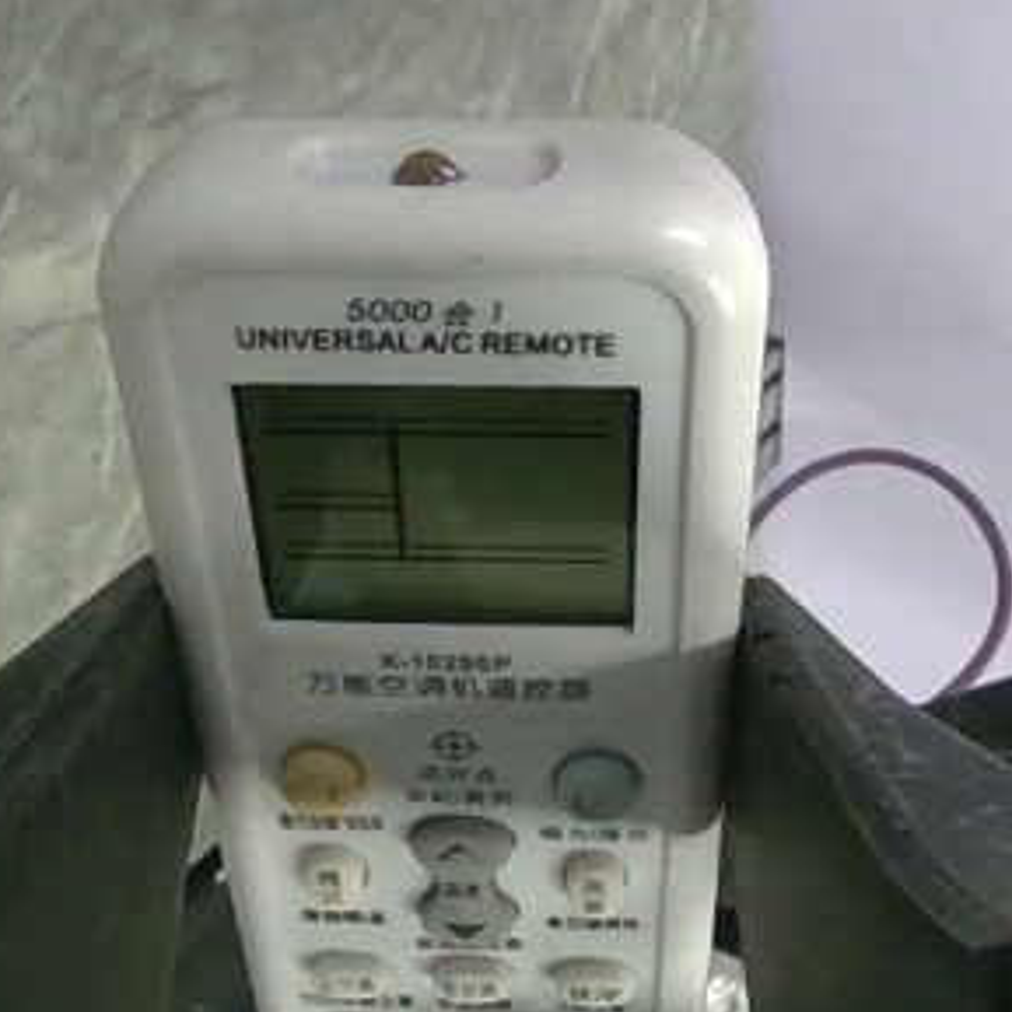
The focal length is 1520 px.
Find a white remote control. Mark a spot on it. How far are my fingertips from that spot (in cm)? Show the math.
Where the fingertips would meet: at (473, 597), depth ≈ 14.9 cm
White remote control: at (432, 306), depth ≈ 10.8 cm
Ahead = object depth − fingertip depth = 10.8 − 14.9 = -4.1 cm
Right of the fingertips ≈ -0.1 cm
Down from the fingertips ≈ -2.5 cm
Straight-line distance = √(ahead² + right² + down²) = √((-4.1)² + (-0.1)² + (-2.5)²) = 4.8 cm
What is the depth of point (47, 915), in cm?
9.6
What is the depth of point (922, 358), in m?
0.74
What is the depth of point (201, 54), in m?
0.35
